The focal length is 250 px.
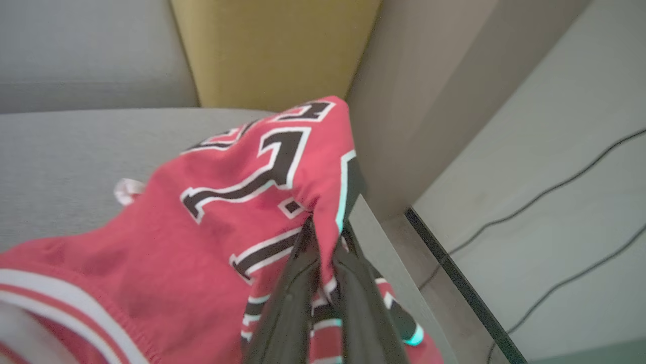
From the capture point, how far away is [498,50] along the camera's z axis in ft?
1.450

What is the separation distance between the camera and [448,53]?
0.406 meters

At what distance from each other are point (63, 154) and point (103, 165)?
42mm

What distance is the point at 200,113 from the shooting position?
35.3 centimetres

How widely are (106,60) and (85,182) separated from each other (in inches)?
12.40

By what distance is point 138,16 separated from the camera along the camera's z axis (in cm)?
50.7

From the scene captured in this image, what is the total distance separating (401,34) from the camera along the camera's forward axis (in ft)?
1.508

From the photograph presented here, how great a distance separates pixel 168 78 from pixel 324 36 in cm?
30.3

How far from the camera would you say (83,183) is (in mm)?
226

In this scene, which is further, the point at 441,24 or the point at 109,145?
the point at 441,24

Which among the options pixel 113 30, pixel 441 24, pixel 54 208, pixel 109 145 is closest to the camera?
pixel 54 208

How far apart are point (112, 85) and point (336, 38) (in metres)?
0.399

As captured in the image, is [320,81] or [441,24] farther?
[320,81]

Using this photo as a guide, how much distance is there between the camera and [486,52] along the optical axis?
1.407 feet

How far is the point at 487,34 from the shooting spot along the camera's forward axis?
1.276ft

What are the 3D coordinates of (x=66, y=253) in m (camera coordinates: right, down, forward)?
(-0.150, 0.029, 0.139)

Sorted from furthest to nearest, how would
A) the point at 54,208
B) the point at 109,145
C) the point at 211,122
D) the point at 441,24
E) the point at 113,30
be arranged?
the point at 113,30
the point at 441,24
the point at 211,122
the point at 109,145
the point at 54,208

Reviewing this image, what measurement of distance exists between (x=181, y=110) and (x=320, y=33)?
0.922ft

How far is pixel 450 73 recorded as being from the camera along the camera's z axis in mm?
424

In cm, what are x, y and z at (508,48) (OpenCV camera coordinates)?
(34.6, -28.7, 44.8)

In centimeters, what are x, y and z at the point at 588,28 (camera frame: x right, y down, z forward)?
(51.6, -34.0, 44.4)

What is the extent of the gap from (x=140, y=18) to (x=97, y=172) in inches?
18.84

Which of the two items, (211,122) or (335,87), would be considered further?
(335,87)
